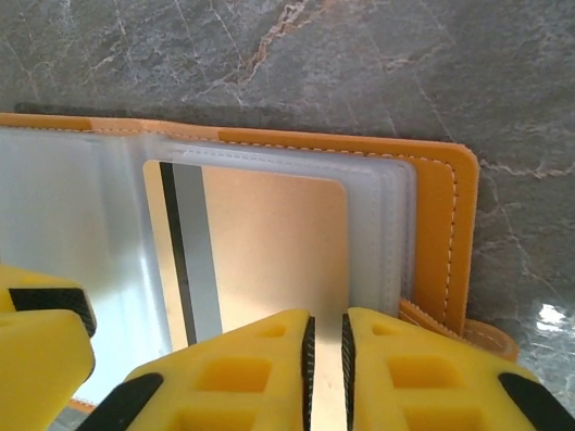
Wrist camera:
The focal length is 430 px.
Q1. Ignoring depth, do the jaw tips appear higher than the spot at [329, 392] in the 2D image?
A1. Yes

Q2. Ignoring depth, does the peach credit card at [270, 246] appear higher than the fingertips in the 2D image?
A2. Yes

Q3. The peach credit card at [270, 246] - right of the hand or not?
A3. No

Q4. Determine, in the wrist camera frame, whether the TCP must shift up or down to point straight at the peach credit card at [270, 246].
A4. Up

